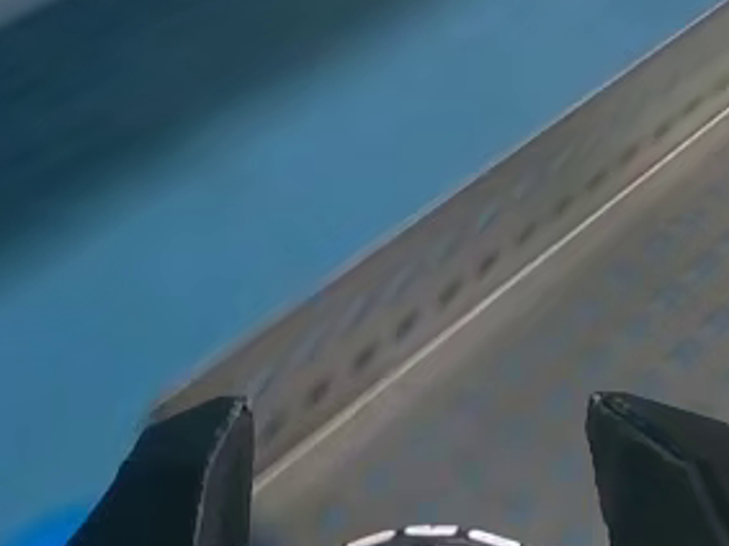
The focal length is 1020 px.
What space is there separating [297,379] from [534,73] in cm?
17.7

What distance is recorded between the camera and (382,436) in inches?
9.87

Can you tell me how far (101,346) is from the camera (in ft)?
0.95

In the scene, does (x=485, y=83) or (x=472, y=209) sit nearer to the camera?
(x=472, y=209)

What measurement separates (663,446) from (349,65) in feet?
1.06

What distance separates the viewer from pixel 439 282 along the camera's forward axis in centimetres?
26.1

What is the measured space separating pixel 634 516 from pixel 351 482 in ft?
0.51

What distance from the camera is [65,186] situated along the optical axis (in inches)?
14.09

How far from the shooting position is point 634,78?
286 millimetres

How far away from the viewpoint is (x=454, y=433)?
24.8cm

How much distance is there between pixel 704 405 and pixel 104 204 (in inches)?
8.11

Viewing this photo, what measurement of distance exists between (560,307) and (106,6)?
28.8 centimetres

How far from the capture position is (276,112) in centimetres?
37.4

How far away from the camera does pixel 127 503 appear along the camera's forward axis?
0.08 meters

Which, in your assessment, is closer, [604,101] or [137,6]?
[604,101]

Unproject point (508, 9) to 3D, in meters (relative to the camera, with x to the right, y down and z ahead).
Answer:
(0.056, -0.103, 0.407)

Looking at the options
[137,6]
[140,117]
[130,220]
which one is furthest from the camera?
[137,6]

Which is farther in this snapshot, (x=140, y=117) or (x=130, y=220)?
(x=140, y=117)

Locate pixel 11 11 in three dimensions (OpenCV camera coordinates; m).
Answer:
(-0.152, -0.112, 0.435)

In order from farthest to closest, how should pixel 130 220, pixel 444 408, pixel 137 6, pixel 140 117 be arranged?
pixel 137 6, pixel 140 117, pixel 130 220, pixel 444 408

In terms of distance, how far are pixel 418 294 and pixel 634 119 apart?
87 millimetres

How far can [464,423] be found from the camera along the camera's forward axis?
250 millimetres

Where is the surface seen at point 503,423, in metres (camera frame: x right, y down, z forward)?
(0.034, 0.037, 0.248)
